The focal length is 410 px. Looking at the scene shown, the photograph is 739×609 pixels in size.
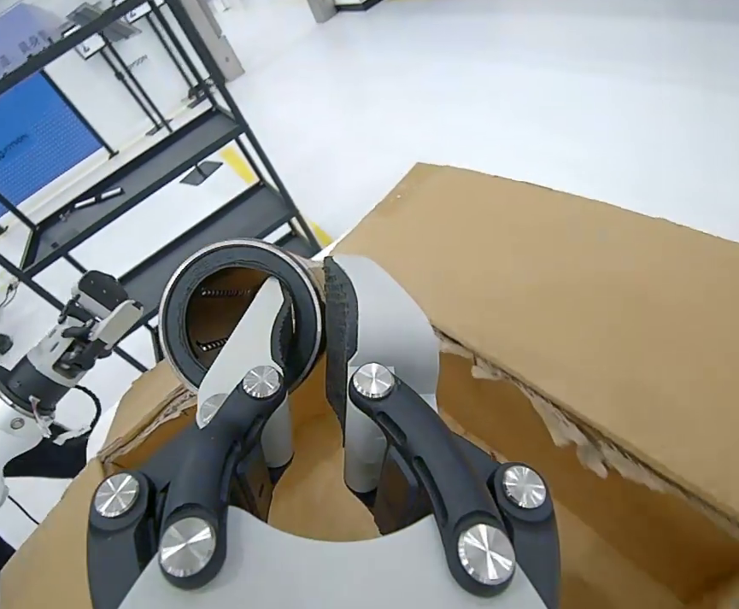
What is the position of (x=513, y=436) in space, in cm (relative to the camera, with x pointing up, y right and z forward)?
(-9.4, 9.9, 29.4)

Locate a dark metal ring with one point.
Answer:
(171, 321)

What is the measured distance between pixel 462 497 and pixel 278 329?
2.35 inches

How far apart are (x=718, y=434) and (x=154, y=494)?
0.21m

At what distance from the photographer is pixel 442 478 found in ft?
0.23

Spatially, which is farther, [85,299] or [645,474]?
[85,299]

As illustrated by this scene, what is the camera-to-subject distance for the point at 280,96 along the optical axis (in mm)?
3178

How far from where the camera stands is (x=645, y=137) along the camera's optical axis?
57.73 inches

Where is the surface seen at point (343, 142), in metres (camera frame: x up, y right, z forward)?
(0.921, -0.165, 2.318)

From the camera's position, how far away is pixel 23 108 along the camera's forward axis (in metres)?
3.26

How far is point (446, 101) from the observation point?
217.7 centimetres

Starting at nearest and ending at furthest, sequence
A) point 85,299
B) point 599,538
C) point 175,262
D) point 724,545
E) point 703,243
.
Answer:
point 724,545
point 703,243
point 599,538
point 85,299
point 175,262

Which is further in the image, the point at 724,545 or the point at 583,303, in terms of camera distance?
the point at 583,303

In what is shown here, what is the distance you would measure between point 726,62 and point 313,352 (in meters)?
2.29

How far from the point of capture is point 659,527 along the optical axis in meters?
0.21

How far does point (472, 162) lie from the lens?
5.759ft

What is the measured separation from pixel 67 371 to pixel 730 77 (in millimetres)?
2257

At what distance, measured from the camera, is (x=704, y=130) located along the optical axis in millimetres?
1380
